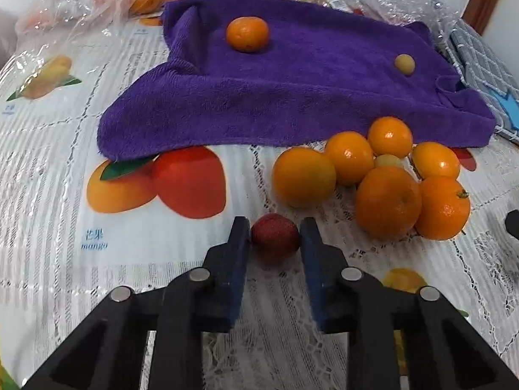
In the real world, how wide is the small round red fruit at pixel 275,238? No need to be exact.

about 2cm

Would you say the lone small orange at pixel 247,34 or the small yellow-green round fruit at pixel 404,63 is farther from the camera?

the small yellow-green round fruit

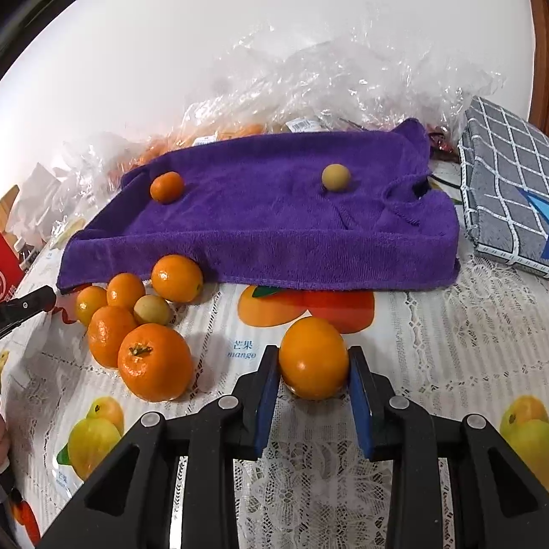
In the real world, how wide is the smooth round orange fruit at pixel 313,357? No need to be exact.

about 3cm

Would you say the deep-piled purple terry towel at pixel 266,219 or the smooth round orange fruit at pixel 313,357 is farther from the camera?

the deep-piled purple terry towel

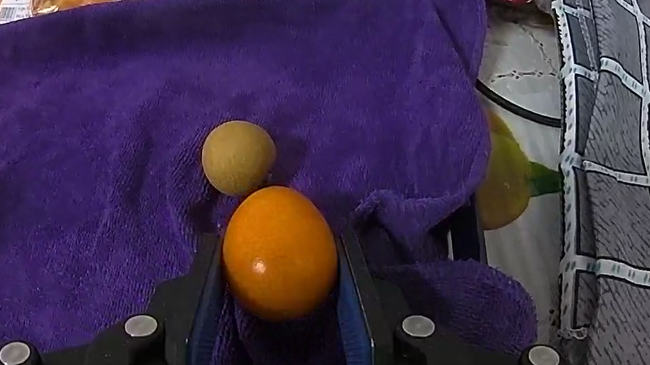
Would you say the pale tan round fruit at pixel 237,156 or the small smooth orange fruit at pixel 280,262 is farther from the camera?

the pale tan round fruit

